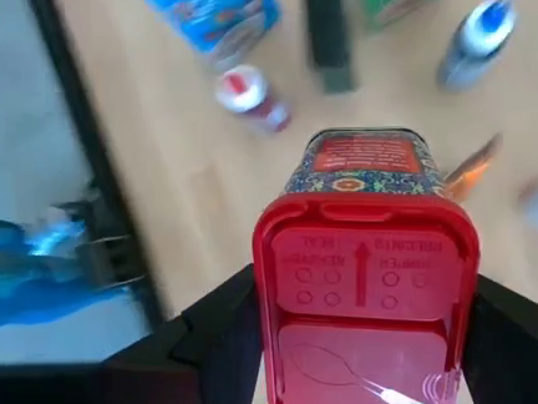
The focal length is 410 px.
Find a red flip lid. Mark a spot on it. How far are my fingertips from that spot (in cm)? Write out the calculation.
Where the fingertips would meet: pixel (361, 282), depth ≈ 10.9 cm
Red flip lid: pixel (364, 319), depth ≈ 8.8 cm
Ahead = object depth - fingertip depth = 8.8 - 10.9 = -2.1 cm
Right of the fingertips ≈ -0.1 cm
Down from the fingertips ≈ 0.4 cm
Total distance = sqrt(ahead^2 + right^2 + down^2) = sqrt((-2.1)^2 + (-0.1)^2 + 0.4^2) = 2.1 cm
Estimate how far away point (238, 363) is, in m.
0.08
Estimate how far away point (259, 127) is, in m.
0.35
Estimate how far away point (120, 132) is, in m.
0.40
